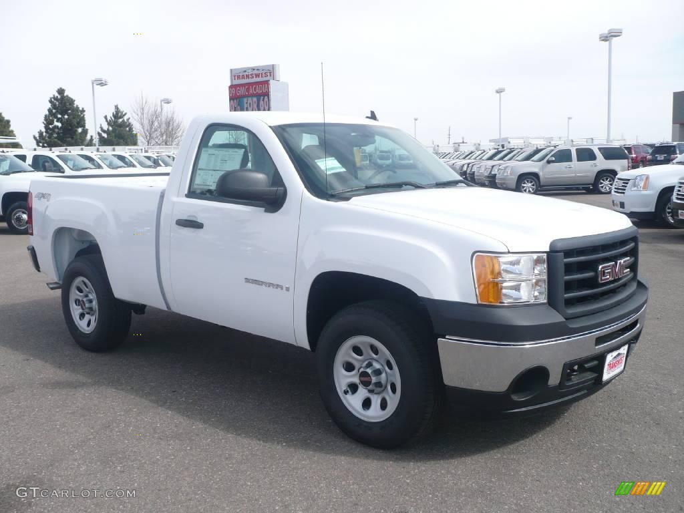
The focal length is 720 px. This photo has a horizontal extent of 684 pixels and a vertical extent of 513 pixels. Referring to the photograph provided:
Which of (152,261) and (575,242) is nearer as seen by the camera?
(575,242)

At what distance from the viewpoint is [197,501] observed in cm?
351

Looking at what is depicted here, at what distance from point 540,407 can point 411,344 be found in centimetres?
76

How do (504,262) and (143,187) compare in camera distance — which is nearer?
(504,262)

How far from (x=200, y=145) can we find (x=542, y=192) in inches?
954

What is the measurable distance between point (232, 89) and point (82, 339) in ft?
43.5

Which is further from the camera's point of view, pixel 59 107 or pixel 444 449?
pixel 59 107

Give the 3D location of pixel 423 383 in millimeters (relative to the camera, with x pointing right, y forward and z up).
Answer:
(432, 3811, -677)

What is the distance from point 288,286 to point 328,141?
1104mm

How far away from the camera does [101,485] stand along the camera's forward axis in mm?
3682

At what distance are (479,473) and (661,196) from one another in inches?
468

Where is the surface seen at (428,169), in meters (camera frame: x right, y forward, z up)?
(0.63, 5.18, 0.63)

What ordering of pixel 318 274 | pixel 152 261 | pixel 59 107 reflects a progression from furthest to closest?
1. pixel 59 107
2. pixel 152 261
3. pixel 318 274

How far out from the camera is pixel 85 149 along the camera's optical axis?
40.1m

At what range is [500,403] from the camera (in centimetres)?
371

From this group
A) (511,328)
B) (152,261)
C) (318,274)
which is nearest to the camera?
(511,328)

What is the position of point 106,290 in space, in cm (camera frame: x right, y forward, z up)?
(-192, 585, -28)

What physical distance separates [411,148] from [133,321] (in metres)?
3.61

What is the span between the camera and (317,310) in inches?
173

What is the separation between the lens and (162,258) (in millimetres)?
5234

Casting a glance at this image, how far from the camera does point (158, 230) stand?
5.27m

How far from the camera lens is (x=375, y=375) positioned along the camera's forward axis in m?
4.09

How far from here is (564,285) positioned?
147 inches
